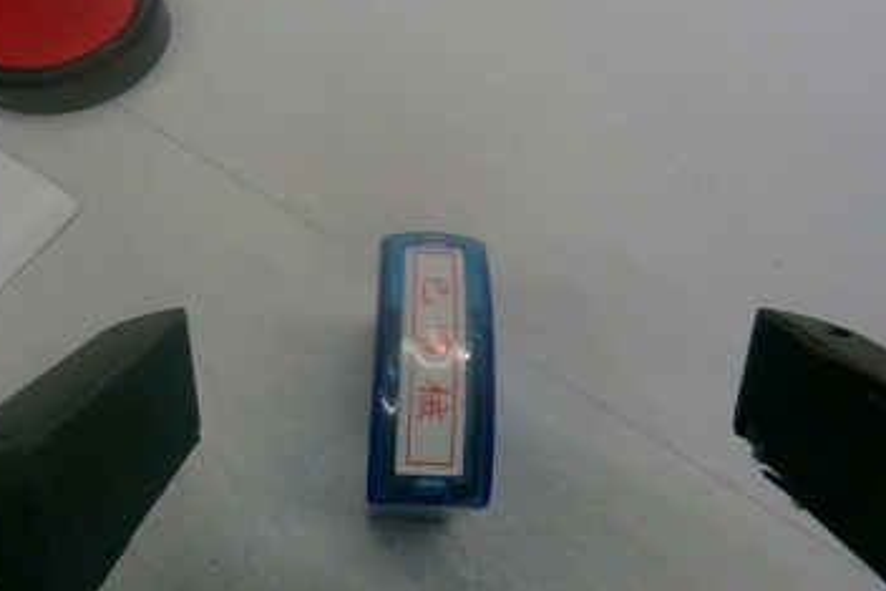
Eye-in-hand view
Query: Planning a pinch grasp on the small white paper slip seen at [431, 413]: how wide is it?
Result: 1.0 centimeters.
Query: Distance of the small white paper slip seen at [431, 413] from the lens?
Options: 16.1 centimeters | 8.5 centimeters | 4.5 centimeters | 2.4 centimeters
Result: 8.5 centimeters
